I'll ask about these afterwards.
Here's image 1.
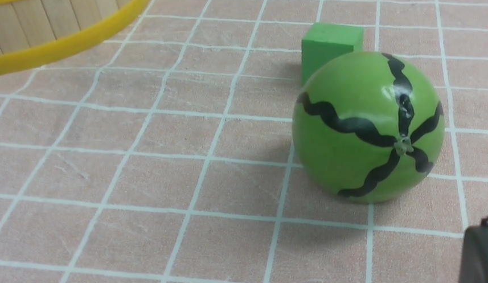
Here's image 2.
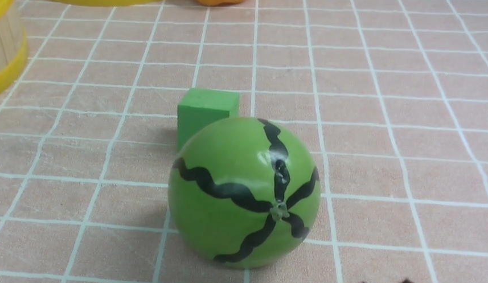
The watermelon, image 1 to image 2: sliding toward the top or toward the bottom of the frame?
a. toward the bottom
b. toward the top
a
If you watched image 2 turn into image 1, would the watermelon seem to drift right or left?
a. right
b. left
a
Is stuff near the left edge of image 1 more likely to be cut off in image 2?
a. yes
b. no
a
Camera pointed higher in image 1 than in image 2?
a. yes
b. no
b
